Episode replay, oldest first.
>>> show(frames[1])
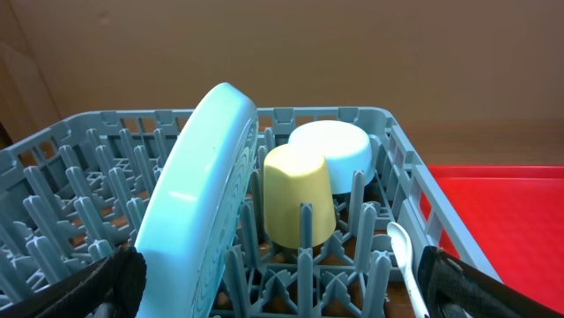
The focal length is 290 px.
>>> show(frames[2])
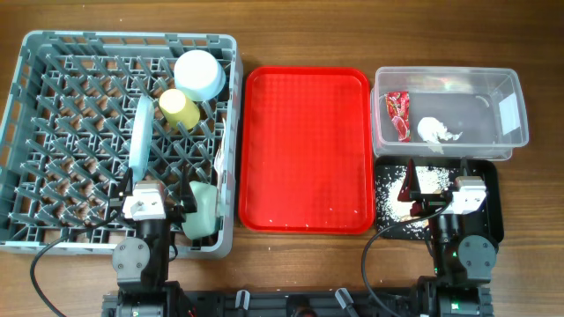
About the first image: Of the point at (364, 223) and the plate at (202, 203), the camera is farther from the point at (364, 223).
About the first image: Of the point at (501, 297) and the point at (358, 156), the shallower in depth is the point at (501, 297).
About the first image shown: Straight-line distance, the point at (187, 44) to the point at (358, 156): 42 cm.
